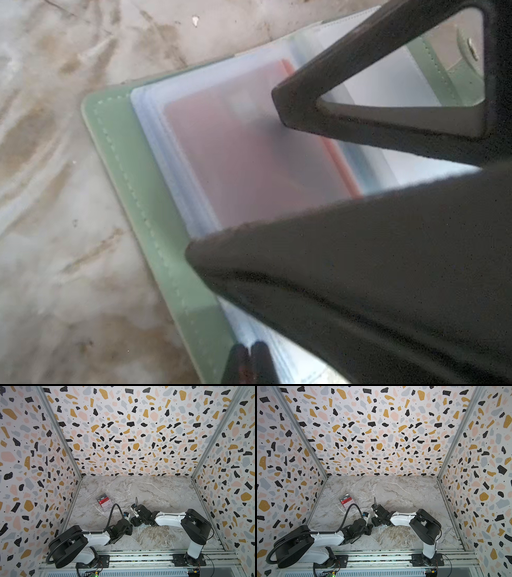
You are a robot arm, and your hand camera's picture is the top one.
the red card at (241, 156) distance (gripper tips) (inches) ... 2.3
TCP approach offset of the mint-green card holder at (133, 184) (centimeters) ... 3.5
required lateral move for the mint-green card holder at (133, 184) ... left
